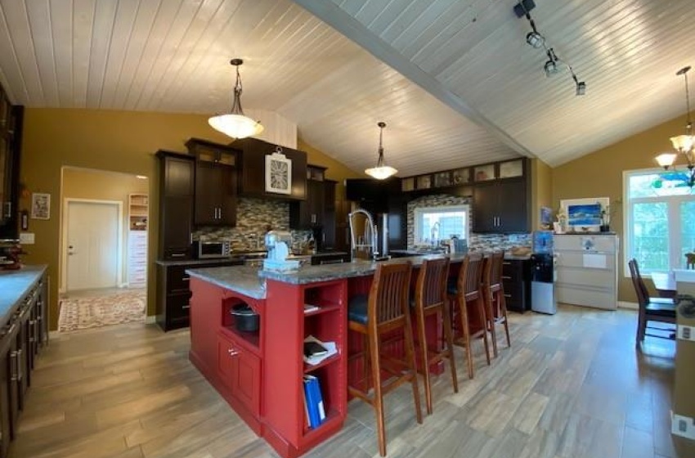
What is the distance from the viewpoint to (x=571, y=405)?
2.35m

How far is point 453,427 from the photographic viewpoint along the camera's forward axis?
207 cm

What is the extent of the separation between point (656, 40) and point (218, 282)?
477cm

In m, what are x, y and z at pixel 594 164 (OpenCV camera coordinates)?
(4.65, -1.21, 5.95)

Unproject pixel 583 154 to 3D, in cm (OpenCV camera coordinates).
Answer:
(451, -141, 604)

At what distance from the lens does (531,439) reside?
6.40 feet

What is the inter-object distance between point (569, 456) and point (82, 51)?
14.8 feet

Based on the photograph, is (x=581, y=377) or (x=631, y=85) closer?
(x=581, y=377)

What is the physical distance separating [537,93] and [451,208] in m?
3.20

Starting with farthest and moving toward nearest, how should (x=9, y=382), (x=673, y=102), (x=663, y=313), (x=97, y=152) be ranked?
(x=673, y=102) > (x=97, y=152) > (x=663, y=313) > (x=9, y=382)

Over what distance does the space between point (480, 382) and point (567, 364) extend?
110 cm

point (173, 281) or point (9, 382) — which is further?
point (173, 281)

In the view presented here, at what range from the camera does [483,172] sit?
600 centimetres

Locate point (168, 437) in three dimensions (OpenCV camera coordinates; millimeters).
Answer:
(-1098, 1279, 1943)

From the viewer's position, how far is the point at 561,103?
4051 mm

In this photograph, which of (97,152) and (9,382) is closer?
(9,382)

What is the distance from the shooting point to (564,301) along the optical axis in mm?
5793

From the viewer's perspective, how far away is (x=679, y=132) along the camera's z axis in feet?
17.4

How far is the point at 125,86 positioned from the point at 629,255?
807 cm

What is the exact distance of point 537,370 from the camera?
2957 mm

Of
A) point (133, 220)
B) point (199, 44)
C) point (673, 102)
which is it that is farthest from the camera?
point (133, 220)

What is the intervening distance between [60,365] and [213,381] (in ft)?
5.30

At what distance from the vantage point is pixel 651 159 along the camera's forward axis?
546cm
